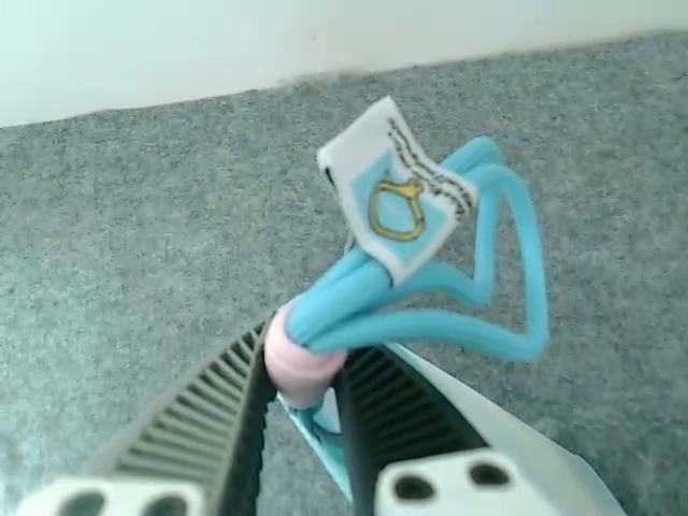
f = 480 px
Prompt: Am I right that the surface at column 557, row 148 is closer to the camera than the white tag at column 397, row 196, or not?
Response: no

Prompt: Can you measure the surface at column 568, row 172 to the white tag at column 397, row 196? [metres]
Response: 0.217m

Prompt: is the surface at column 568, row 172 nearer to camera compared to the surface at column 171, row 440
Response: no

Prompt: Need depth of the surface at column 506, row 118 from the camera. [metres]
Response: 0.283m

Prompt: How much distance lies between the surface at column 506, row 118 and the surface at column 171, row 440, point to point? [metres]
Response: 0.261m

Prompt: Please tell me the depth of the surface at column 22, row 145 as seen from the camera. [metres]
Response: 0.305m

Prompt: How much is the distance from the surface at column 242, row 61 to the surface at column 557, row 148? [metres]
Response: 0.196m

